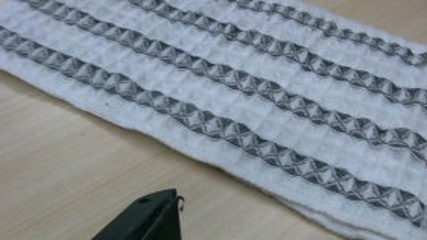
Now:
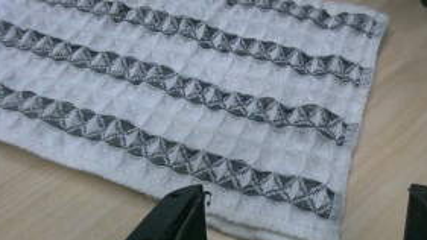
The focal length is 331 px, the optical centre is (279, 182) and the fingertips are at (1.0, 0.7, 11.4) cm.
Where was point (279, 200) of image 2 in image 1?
[379, 206]
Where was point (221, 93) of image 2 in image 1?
[321, 110]
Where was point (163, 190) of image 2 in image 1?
[276, 187]
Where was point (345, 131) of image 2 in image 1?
out of view
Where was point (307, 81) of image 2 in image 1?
[397, 108]
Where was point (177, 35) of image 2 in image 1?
[282, 57]
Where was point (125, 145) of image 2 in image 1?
[242, 145]
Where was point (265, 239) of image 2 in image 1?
[366, 238]
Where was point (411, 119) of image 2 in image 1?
out of view
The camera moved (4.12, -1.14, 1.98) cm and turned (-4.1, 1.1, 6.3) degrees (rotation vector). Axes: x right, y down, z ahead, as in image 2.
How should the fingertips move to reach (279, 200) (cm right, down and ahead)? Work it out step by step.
Match in image 1: (379, 206)
Lens distortion: small
With the camera's turn undone = (379, 206) rotated by (4.1, -1.1, -6.3) degrees = (373, 172)
Parallax in x = 373 - 279 = 94 px
Pixels from centre = 373 - 279 = 94 px
Depth = (focal length * move right - pixels from centre * move ahead) / parallax = (331 * 4.12 - 94 * 1.98) / 94 = (1363.72 - 186.12) / 94 = 1177.6 / 94 = 12.5 cm
Right of the camera = (x - centre x) * depth / focal length = (279 - 279) * 12.5 / 331 = 0.0 cm
Down from the camera = (y - centre y) * depth / focal length = (200 - 182) * 12.5 / 331 = 0.7 cm
From the fingertips = (right, down, depth) - fingertips = (0.0, 0.7, 12.5) - (1.0, 0.7, 11.4) = (-1.0, 0.0, 1.1) cm
Between the fingers? maybe
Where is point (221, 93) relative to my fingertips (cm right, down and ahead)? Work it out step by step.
Match in image 1: (321, 110)
Lens distortion: small
With the camera's turn undone = (321, 110) rotated by (4.1, -1.1, -6.3) degrees = (306, 81)
Parallax in x = 306 - 221 = 85 px
Pixels from centre = 306 - 279 = 27 px
Depth = (focal length * move right - pixels from centre * move ahead) / parallax = (331 * 4.12 - 27 * 1.98) / 85 = (1363.72 - 53.46) / 85 = 1310.26 / 85 = 15.4 cm
Right of the camera = (x - centre x) * depth / focal length = (221 - 279) * 15.4 / 331 = -2.7 cm
Down from the camera = (y - centre y) * depth / focal length = (93 - 182) * 15.4 / 331 = -4.1 cm
From the fingertips = (right, down, depth) - fingertips = (-2.7, -4.1, 15.4) - (1.0, 0.7, 11.4) = (-3.7, -4.8, 4.0) cm
Between the fingers? no
